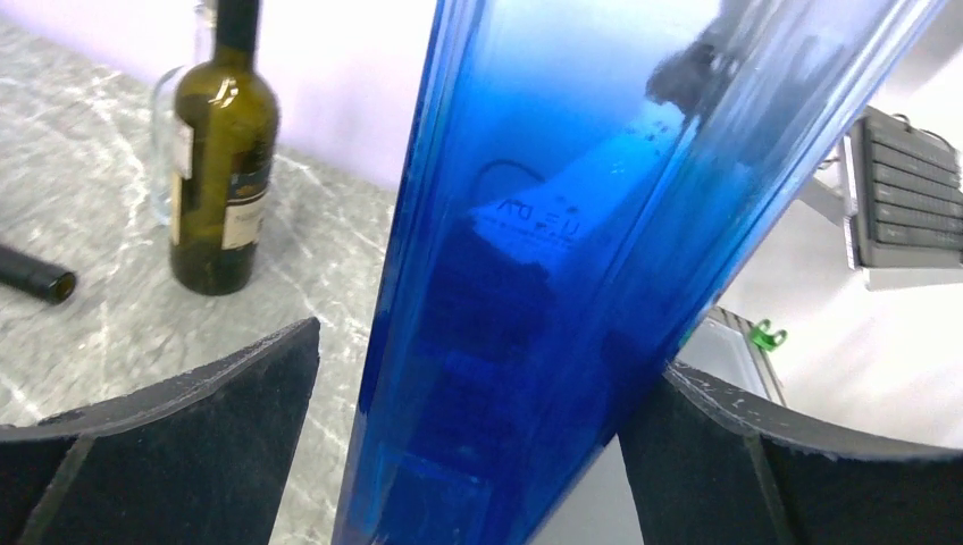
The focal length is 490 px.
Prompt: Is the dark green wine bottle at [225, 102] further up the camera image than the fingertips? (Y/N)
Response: Y

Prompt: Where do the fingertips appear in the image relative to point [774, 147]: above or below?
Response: below

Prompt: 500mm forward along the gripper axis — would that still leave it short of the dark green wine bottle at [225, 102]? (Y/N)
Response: N

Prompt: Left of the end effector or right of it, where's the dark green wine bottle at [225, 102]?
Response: left

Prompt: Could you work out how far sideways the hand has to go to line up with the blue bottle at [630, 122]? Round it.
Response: right by 1in

